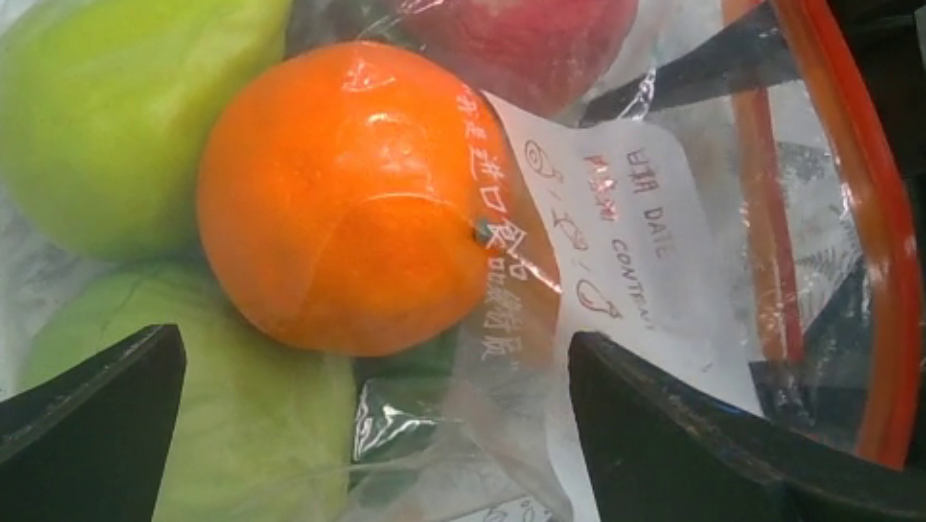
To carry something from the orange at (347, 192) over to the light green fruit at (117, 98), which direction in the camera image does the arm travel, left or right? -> Left
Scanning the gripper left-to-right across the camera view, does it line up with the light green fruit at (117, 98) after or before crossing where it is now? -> Before
